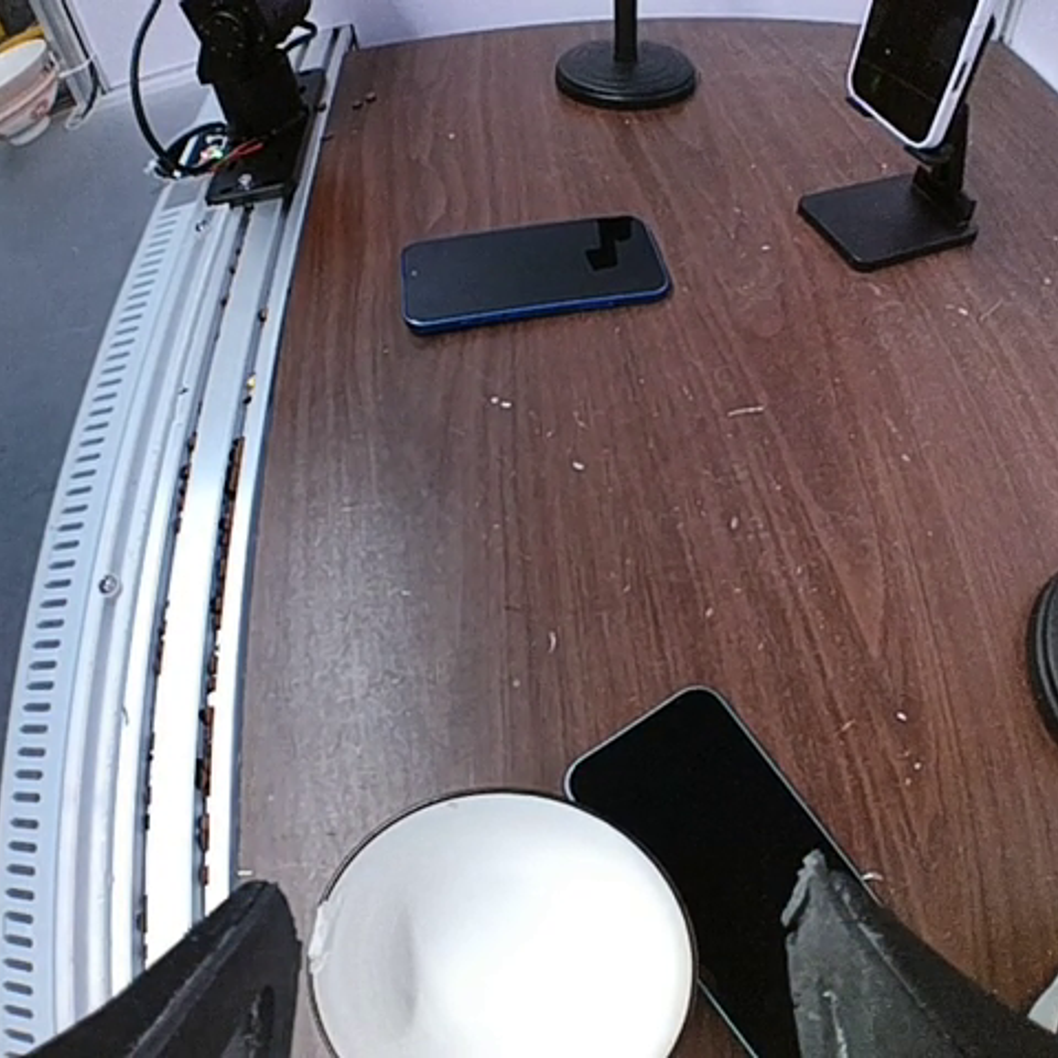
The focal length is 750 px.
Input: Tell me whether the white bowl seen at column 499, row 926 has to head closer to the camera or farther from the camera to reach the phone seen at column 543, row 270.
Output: farther
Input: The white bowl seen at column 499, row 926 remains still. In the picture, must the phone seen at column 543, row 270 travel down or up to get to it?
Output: down
